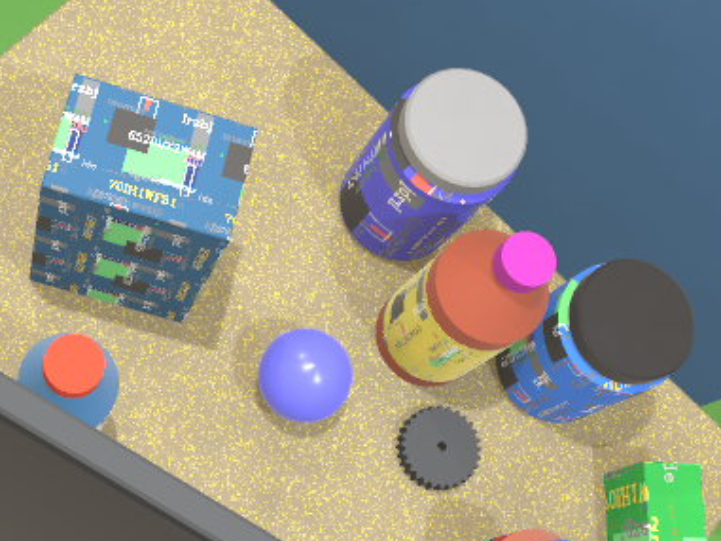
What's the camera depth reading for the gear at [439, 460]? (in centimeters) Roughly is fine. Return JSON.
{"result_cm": 78}

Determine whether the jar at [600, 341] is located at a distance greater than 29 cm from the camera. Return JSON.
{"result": true}

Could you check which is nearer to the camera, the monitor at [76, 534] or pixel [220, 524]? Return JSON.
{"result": "pixel [220, 524]"}

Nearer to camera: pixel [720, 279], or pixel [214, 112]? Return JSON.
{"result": "pixel [214, 112]"}

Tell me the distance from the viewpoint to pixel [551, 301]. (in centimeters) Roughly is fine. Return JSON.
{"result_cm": 75}

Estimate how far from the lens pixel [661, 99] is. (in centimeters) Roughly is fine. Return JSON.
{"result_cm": 88}

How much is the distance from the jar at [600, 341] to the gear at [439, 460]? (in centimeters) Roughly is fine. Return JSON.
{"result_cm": 13}

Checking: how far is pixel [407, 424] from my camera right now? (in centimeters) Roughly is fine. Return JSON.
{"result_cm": 79}

